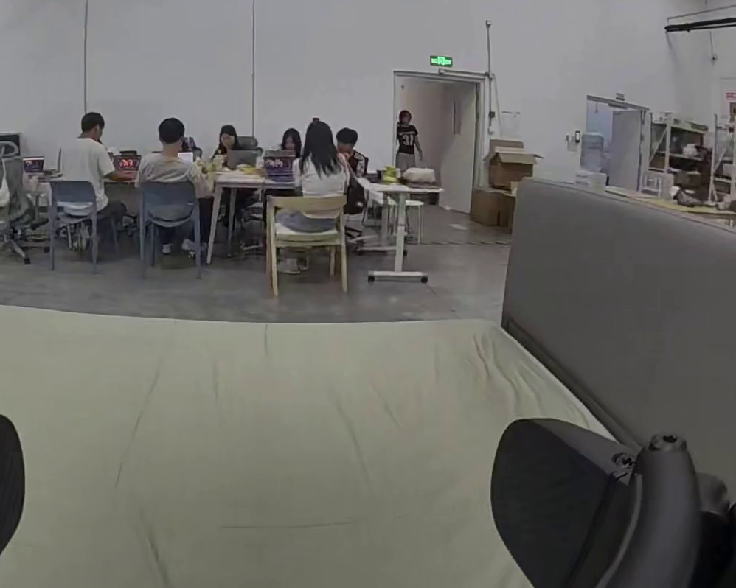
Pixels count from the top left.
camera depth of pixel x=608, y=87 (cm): 628.7
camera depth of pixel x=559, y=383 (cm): 111.7
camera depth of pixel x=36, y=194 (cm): 296.3
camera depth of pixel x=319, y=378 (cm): 108.9
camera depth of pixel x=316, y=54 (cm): 510.4
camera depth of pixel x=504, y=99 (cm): 594.3
